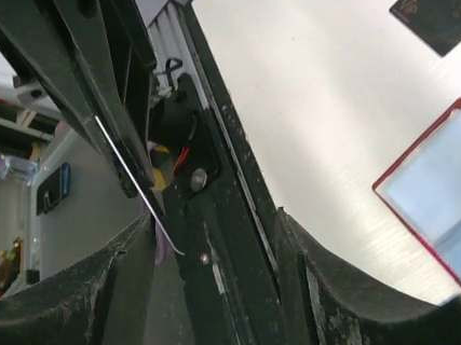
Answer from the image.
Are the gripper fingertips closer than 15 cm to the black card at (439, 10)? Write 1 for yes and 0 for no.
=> 0
